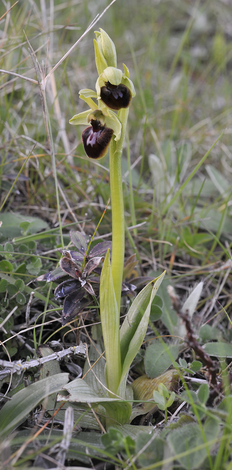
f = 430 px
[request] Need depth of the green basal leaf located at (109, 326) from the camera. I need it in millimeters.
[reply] ~167 mm
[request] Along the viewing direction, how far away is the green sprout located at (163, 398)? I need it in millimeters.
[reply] ~158 mm
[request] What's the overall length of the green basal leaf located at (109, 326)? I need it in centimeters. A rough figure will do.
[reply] ~6 cm
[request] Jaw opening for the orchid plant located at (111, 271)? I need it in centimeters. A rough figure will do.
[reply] ~4 cm
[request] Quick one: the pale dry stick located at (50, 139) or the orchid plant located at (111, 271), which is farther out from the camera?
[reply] The pale dry stick
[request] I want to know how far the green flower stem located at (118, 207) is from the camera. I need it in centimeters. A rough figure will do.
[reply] ~17 cm
